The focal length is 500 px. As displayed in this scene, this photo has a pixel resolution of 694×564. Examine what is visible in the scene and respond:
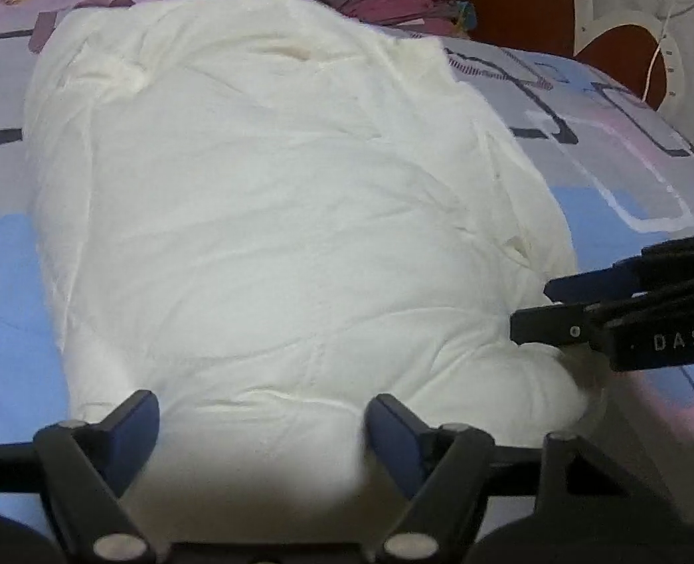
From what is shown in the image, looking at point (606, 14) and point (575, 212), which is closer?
point (575, 212)

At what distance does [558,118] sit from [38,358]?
0.720 m

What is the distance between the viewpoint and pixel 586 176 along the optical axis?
1.801 ft

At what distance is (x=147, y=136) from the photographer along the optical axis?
159mm

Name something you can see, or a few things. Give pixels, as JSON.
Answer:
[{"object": "cream jacket", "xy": [279, 210]}]

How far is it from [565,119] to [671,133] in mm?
514

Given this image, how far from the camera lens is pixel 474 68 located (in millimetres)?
703

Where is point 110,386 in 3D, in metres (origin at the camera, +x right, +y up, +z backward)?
(-0.066, -0.030, -0.124)

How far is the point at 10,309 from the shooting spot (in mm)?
210

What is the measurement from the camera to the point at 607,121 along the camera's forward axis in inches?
30.56

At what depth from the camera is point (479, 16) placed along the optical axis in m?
1.674

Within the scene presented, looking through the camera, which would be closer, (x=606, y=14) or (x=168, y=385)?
(x=168, y=385)

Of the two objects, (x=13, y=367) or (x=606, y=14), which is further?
(x=606, y=14)

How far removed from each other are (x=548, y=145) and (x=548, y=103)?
196 mm

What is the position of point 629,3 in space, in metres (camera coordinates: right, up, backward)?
(0.936, 0.873, -1.200)

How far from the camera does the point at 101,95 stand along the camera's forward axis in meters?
0.167

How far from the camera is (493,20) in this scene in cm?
162.6

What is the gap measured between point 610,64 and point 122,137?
1587 mm
